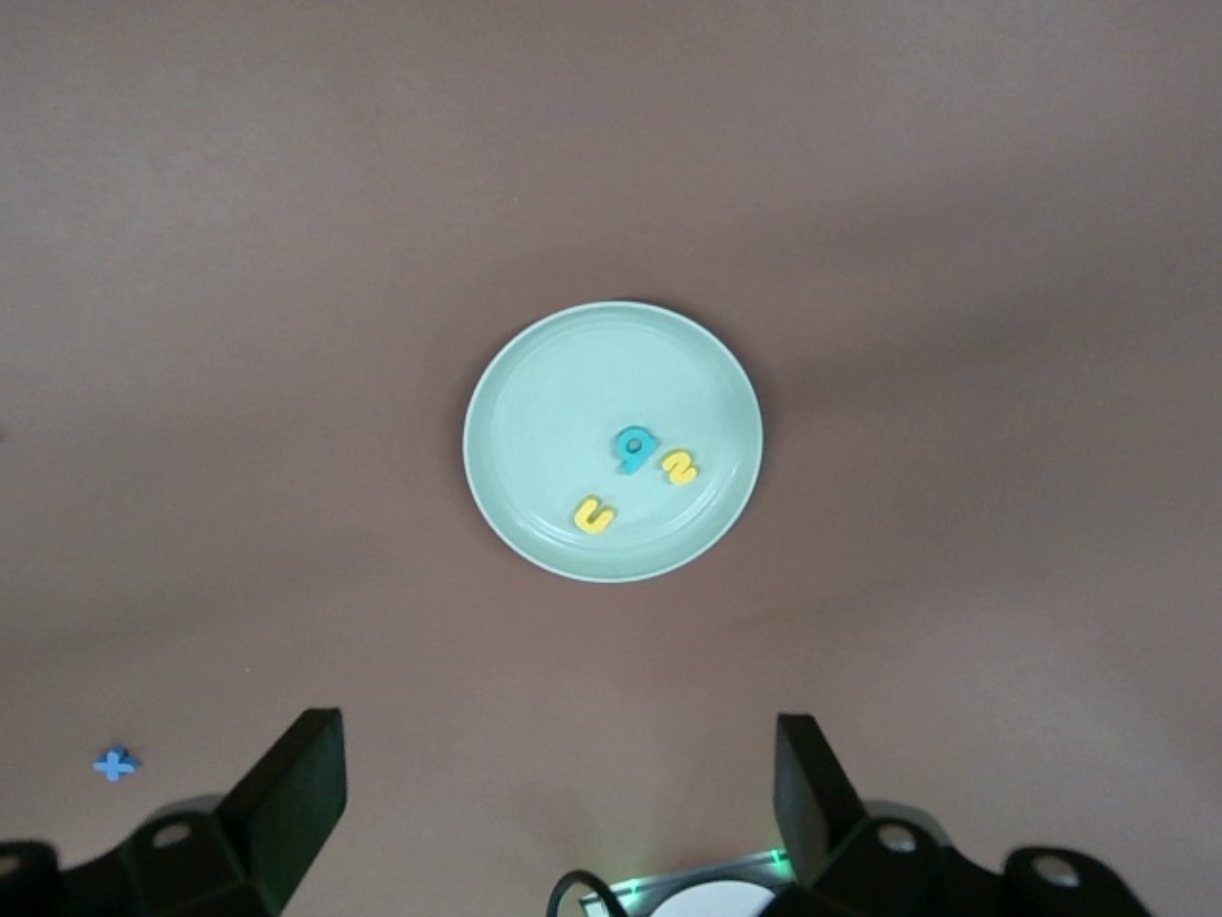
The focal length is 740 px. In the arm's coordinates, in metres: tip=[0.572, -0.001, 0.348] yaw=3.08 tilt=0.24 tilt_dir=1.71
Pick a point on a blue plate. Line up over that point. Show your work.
Blue plate: at (613, 434)
Going straight down, the gripper lands at: (567, 372)
Error right in the picture ≈ 0.030 m
Error up in the picture ≈ -0.044 m
Picture right, in the arm's axes = (cos(yaw), sin(yaw)) = (cos(3.08), sin(3.08)) = (-0.998, 0.062)
Picture up, in the arm's axes = (-sin(yaw), cos(yaw)) = (-0.062, -0.998)
Move = error right · picture right + error up · picture up = 0.030 · (-0.998, 0.062) + (-0.044) · (-0.062, -0.998) = (-0.027, 0.046) m
Target = tip + move = (0.572, -0.001) + (-0.027, 0.046) = (0.545, 0.045) m
Distance to move = √((-0.027)² + 0.046²) = 0.053 m
Lined up before moving (within 0.02 m)? 0.053 ≥ 0.02, so no
